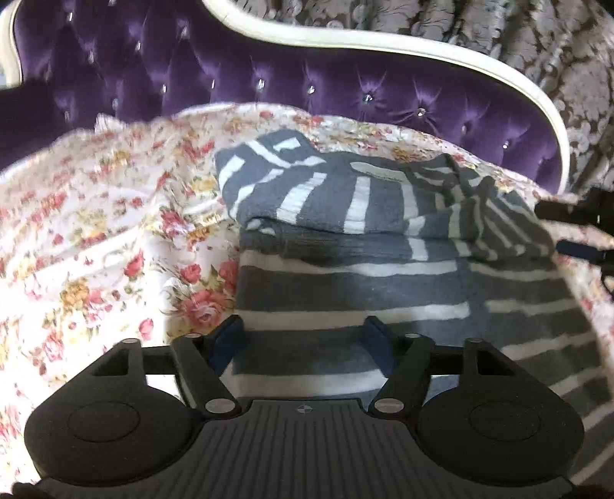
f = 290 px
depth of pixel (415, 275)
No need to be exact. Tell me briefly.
Pixel (415, 275) sits 185 millimeters from the camera.
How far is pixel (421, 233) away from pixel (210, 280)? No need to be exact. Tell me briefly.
The distance of pixel (421, 233) from pixel (210, 280) is about 153 millimeters.
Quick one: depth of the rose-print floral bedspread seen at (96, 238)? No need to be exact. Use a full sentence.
In this image, the depth of the rose-print floral bedspread seen at (96, 238) is roughly 194 millimeters.
